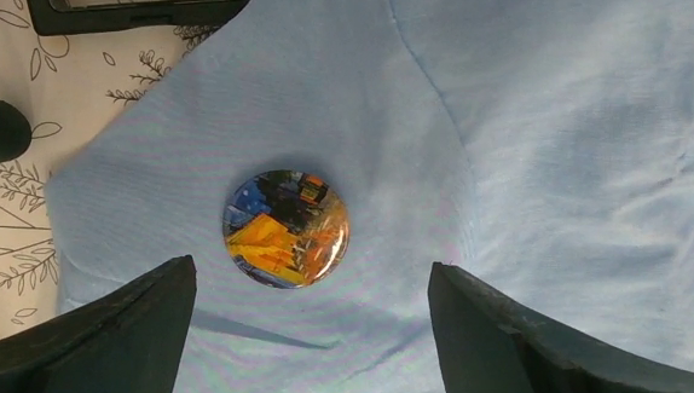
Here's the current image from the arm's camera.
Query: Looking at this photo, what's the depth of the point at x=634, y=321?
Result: 19.0 centimetres
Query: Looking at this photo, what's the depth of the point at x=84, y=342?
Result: 8.3 centimetres
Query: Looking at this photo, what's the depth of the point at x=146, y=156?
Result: 16.8 centimetres
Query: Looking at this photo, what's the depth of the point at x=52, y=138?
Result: 16.7 centimetres
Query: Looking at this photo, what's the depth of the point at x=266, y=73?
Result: 16.0 centimetres
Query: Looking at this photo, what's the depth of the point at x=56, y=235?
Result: 17.2 centimetres
